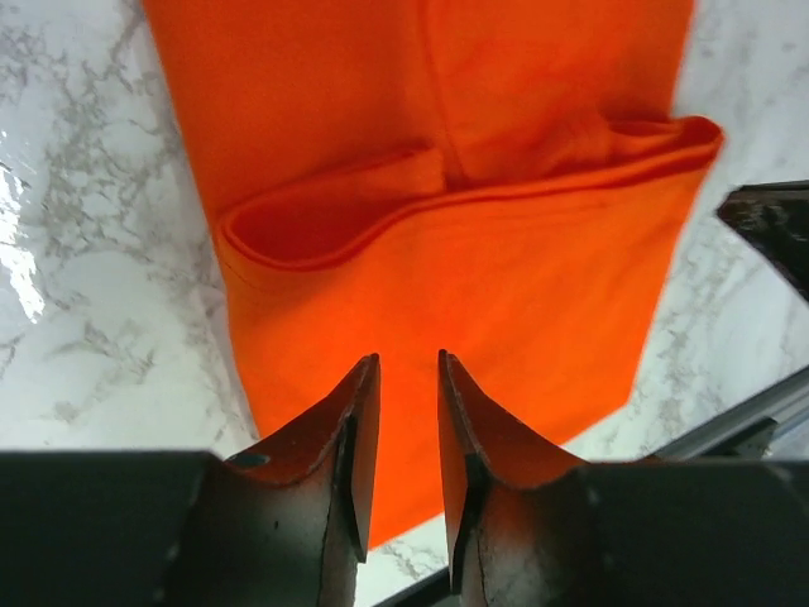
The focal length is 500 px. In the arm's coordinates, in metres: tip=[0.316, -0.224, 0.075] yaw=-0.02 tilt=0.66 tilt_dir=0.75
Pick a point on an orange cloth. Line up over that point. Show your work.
Orange cloth: pixel (468, 177)
Going straight down, the gripper lands at: (343, 307)
Gap right in the image ≈ 0.058 m
Gap up in the image ≈ 0.042 m
Image right, in the arm's axes = (cos(yaw), sin(yaw)) = (cos(-0.02), sin(-0.02)) = (1.000, -0.020)
Image up, in the arm's axes = (-sin(yaw), cos(yaw)) = (0.020, 1.000)
Move = gap right × image right + gap up × image up = 0.058 × (1.000, -0.020) + 0.042 × (0.020, 1.000) = (0.059, 0.041) m
Goal = tip + move = (0.316, -0.224) + (0.059, 0.041) = (0.375, -0.183) m
Length of the move = √(0.059² + 0.041²) = 0.072 m
Lined up to begin with (within 0.02 m)? 0.072 ≥ 0.02, so no
